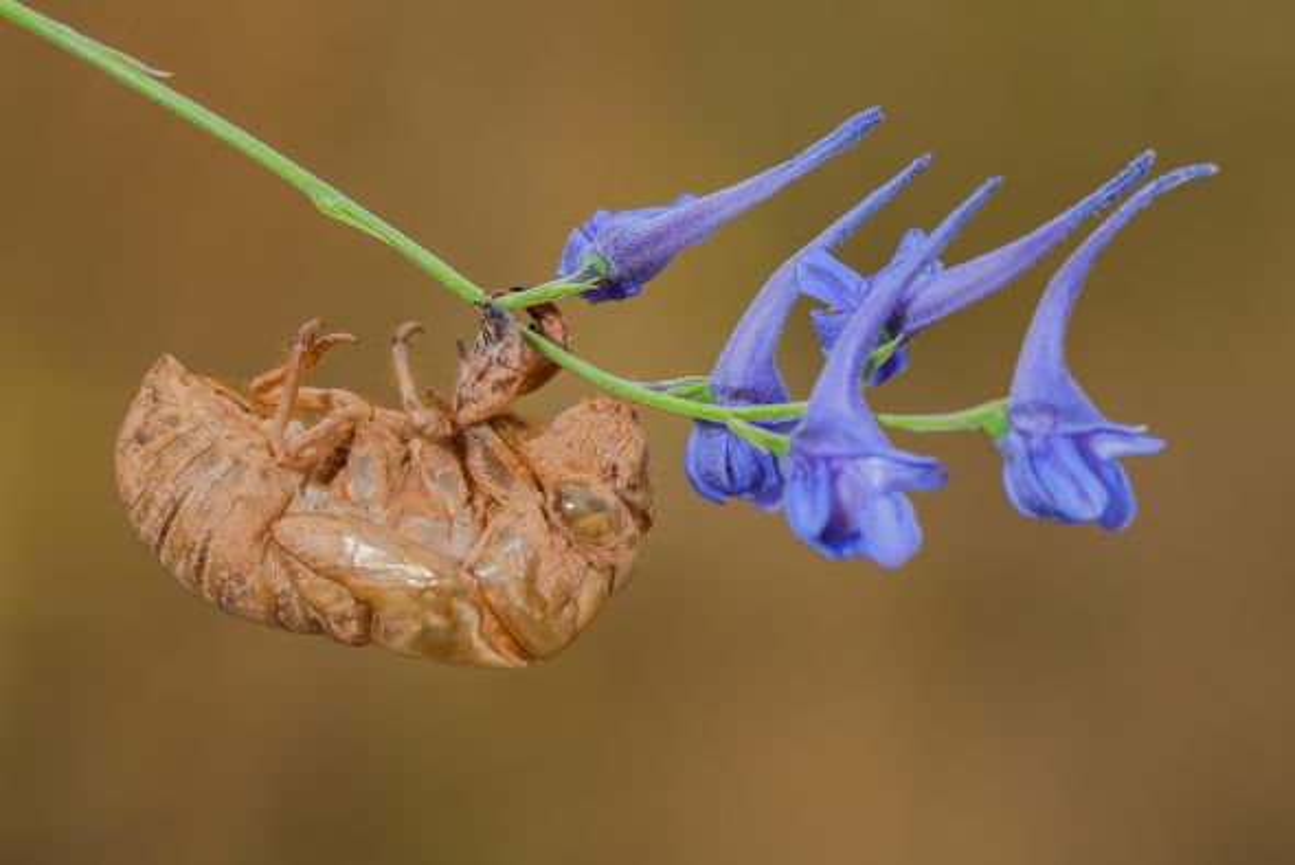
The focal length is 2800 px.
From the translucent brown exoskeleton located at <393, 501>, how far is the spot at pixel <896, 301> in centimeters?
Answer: 3.5
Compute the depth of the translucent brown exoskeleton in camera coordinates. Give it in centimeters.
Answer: 14.8
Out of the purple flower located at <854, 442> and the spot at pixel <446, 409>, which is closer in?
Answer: purple flower located at <854, 442>
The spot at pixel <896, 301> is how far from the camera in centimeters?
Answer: 12.4
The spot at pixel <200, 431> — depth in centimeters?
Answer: 14.7
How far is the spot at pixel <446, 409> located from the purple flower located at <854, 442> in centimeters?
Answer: 3.6
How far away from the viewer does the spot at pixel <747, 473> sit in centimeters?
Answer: 13.0
